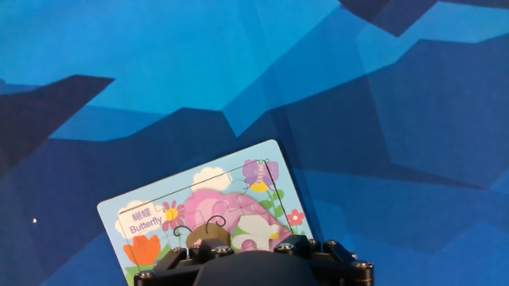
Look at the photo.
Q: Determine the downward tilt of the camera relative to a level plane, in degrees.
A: 88°
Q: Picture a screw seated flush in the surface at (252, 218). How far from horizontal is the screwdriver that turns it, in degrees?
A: 89°
